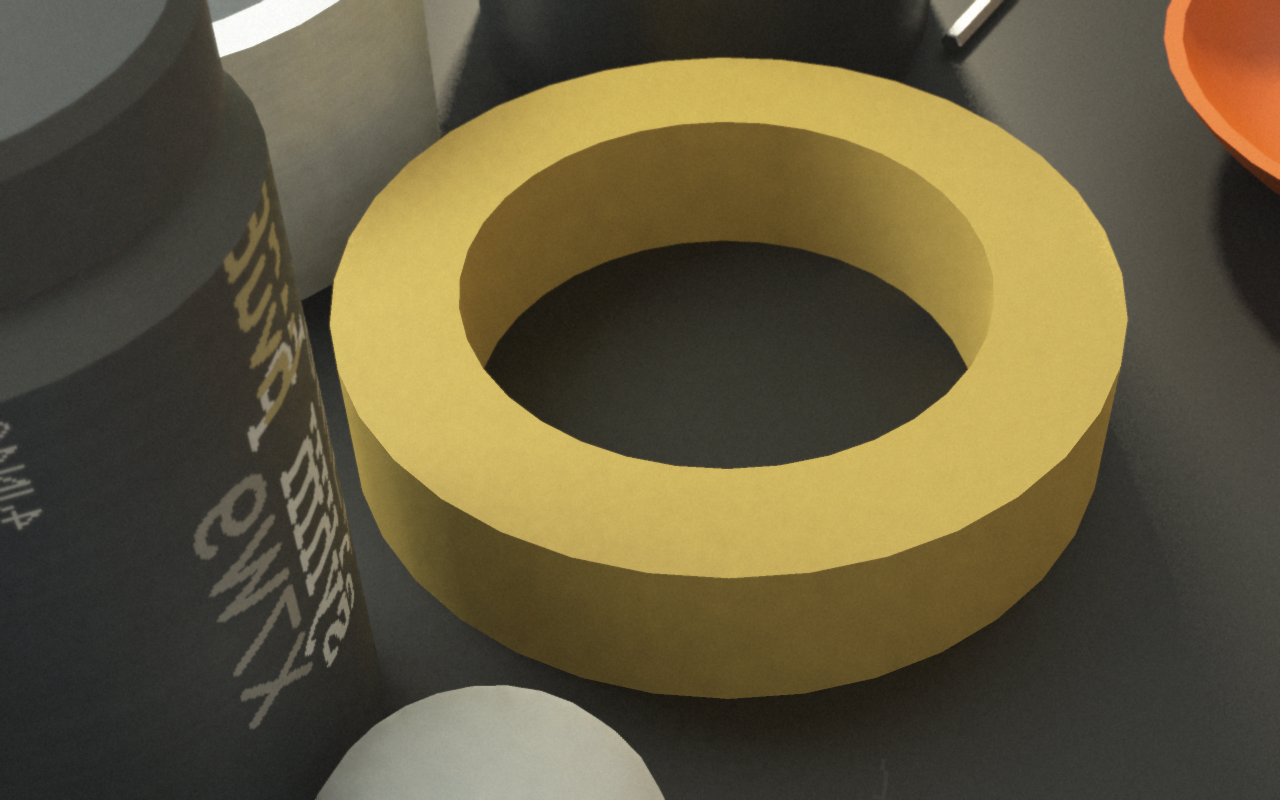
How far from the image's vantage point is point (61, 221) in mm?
141

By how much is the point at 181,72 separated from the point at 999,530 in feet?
0.40

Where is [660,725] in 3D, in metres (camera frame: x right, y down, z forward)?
(0.003, 0.042, 0.228)

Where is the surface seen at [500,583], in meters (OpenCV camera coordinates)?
(-0.018, 0.024, 0.228)

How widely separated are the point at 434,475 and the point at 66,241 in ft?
0.30

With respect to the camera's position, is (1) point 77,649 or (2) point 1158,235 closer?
(1) point 77,649

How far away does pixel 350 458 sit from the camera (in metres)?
0.26

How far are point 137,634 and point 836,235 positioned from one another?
0.505 ft

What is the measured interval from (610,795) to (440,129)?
17.3cm

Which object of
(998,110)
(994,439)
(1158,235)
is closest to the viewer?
(994,439)

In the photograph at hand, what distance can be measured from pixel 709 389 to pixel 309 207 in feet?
0.23

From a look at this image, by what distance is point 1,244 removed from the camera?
0.14m

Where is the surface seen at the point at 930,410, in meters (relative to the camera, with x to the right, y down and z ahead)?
(0.038, 0.001, 0.233)

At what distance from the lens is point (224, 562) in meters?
0.17

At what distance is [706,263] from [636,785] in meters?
0.13

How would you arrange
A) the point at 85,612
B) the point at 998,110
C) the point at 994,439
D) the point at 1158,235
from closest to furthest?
the point at 85,612 → the point at 994,439 → the point at 1158,235 → the point at 998,110

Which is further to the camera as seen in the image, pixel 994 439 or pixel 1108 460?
pixel 1108 460

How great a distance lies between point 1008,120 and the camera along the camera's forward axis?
1.051ft

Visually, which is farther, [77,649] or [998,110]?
[998,110]

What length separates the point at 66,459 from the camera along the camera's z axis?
151 mm

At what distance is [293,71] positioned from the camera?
0.27m

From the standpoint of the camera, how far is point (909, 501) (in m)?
0.22

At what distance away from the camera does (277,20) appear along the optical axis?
0.26 meters
